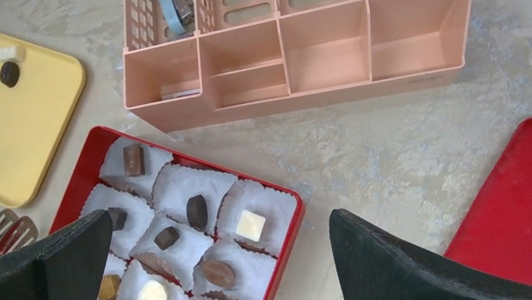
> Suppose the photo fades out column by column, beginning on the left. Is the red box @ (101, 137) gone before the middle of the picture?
Yes.
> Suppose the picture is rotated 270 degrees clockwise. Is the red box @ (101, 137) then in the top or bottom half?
Bottom.
